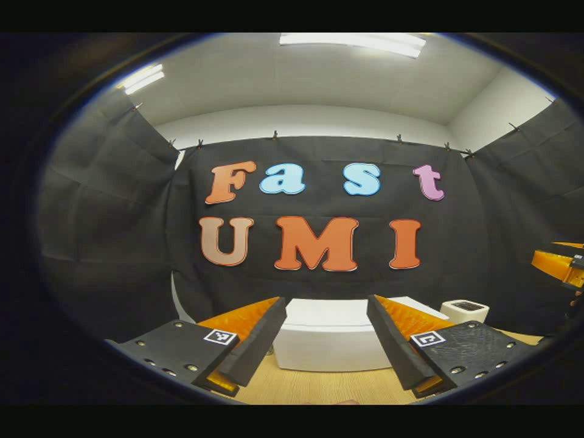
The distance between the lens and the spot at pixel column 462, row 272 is 53 cm.
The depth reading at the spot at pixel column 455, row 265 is 56 cm.
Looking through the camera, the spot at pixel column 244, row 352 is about 7 cm away.
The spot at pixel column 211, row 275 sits 91 cm from the camera.
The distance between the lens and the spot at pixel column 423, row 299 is 58 cm.
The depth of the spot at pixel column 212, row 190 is 99 cm.
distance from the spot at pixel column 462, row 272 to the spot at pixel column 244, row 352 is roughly 86 cm
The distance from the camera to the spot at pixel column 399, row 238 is 73 cm.
